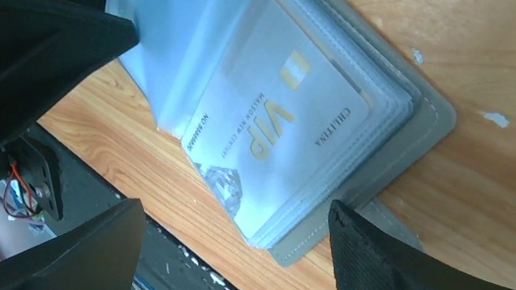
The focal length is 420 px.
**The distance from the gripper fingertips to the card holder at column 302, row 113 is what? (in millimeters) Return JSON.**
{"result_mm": 42}

